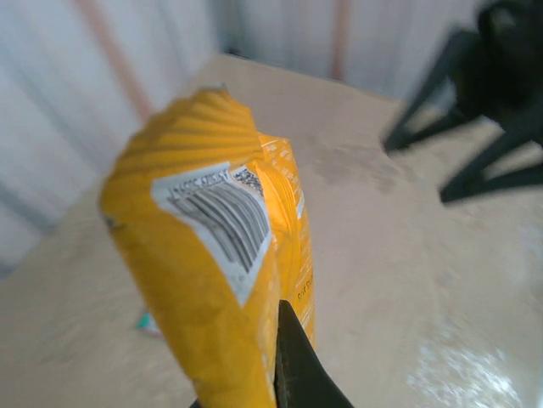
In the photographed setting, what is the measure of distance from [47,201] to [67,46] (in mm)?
236

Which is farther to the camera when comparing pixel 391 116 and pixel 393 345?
pixel 391 116

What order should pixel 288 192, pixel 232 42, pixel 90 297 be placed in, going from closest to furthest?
pixel 288 192 < pixel 90 297 < pixel 232 42

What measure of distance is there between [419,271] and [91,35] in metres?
0.587

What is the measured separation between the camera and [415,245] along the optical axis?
0.472 m

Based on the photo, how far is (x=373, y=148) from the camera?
1.876ft

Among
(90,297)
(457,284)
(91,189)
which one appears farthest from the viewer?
(91,189)

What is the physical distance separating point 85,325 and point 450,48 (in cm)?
51.2

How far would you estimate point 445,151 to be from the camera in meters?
0.555

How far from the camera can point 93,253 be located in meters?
0.510

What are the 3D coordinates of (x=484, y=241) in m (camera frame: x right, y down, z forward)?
(0.308, 0.057, 0.466)

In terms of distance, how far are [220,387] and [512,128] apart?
0.171 meters

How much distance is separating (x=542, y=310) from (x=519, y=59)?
391mm

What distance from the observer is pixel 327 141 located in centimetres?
59.0

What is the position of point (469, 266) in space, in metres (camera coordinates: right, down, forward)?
(0.276, 0.088, 0.449)

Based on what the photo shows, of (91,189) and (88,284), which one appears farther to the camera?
(91,189)

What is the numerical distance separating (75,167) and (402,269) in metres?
0.536

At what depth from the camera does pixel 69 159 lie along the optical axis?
53.0 cm

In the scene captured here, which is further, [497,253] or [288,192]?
[497,253]

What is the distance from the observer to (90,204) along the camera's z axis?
561mm

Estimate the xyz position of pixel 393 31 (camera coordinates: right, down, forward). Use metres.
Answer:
(0.231, -0.313, 0.605)

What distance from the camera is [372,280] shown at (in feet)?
1.480

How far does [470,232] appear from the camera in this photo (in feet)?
1.557
